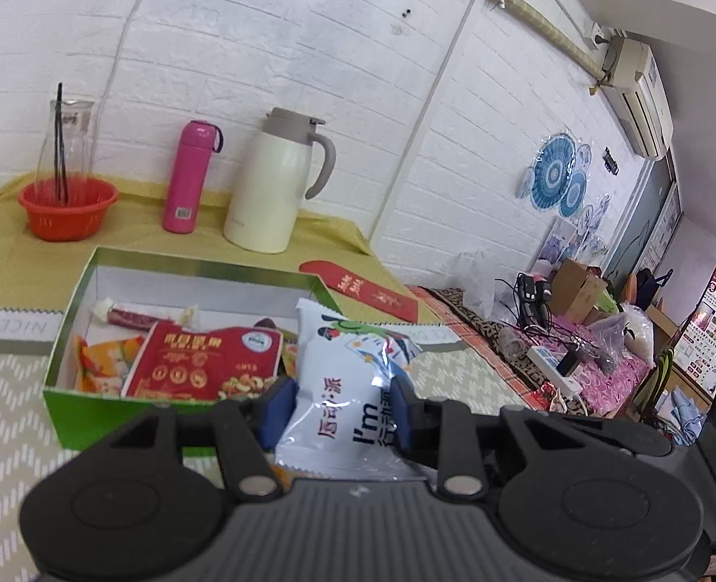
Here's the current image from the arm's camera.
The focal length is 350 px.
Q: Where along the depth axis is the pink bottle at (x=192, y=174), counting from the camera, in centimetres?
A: 52.5 centimetres
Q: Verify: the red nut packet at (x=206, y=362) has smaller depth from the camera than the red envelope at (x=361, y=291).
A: Yes
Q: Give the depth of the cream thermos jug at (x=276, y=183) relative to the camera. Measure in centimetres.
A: 57.2 centimetres
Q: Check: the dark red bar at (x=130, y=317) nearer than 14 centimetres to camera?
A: No
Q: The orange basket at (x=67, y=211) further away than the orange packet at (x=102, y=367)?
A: Yes
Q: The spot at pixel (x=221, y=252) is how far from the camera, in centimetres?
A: 56.2 centimetres
